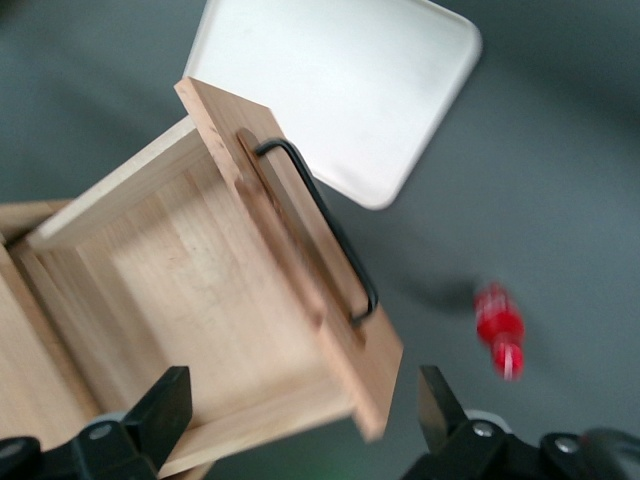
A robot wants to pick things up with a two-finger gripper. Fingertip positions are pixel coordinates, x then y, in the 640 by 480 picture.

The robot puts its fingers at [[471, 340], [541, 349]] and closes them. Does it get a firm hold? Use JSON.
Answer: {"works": true}

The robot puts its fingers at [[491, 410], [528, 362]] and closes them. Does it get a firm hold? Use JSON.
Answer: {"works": false, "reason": "slips"}

